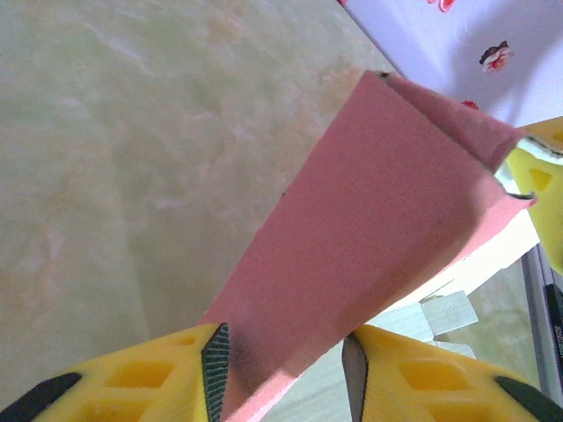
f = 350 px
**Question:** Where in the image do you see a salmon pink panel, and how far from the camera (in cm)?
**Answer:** <378, 202>, 6.7 cm

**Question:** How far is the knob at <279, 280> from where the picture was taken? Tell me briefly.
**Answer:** I can't spot any knob.

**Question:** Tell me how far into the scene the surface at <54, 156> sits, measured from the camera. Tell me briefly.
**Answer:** Along the camera's viewing axis, the surface at <54, 156> is 14.5 cm out.

